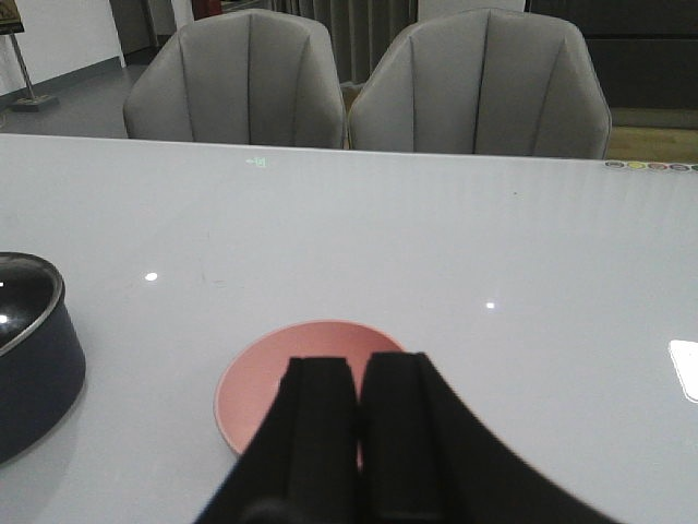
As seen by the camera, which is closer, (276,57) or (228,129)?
(276,57)

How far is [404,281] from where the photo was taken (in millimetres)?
558

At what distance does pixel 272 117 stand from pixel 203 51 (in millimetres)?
201

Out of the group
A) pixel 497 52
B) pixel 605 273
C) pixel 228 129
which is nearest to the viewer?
pixel 605 273

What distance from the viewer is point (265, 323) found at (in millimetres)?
508

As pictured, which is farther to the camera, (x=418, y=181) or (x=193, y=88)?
(x=193, y=88)

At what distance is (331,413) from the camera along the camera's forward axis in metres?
0.089

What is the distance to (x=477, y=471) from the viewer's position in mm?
75

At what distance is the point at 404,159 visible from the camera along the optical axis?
0.840m

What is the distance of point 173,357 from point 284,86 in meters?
0.804

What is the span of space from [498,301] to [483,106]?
665 millimetres

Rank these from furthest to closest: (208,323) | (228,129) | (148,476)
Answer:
(228,129) → (208,323) → (148,476)

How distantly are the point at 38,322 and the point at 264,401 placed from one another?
163mm

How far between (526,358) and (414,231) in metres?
0.232

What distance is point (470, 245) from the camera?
613 millimetres

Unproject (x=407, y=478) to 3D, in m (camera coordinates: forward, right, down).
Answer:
(0.074, 0.008, 0.032)

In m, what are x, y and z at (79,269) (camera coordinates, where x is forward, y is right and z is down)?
(0.607, -0.299, 0.022)

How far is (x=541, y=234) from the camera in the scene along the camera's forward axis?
2.059 feet

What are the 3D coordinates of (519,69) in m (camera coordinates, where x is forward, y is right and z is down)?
(1.025, 0.329, -0.341)

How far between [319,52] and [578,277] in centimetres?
75.3

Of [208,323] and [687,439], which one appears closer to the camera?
[687,439]

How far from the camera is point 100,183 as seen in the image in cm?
81.4

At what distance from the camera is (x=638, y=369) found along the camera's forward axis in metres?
0.438
